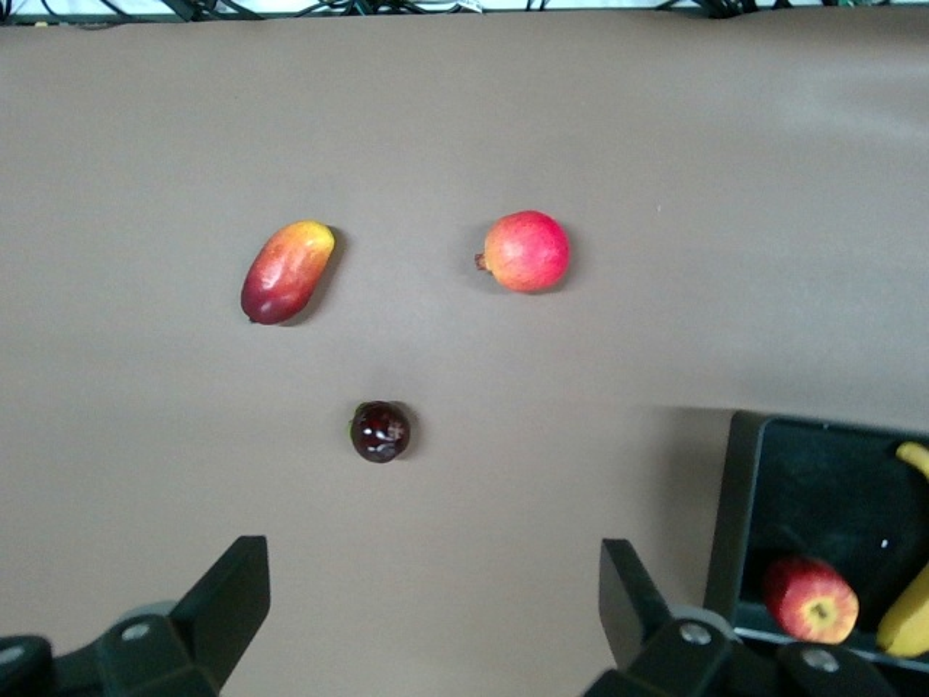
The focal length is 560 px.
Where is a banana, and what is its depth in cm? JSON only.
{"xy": [905, 625], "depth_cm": 49.6}
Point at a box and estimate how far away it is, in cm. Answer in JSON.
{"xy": [823, 490], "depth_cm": 53.2}
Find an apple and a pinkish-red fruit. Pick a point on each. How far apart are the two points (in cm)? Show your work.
Apple: pixel (810, 601), depth ≈ 47.7 cm
Pinkish-red fruit: pixel (527, 247), depth ≈ 49.8 cm
Offset in the image plane ≈ 39.0 cm
Depth offset = 49.8 - 47.7 = 2.1 cm
Distance = √(offset in the image plane² + depth offset²) = √(39.0² + 2.1²) = 39.1 cm
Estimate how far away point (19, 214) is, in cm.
65.6
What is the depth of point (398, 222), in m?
0.587
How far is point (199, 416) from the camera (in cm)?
63.2
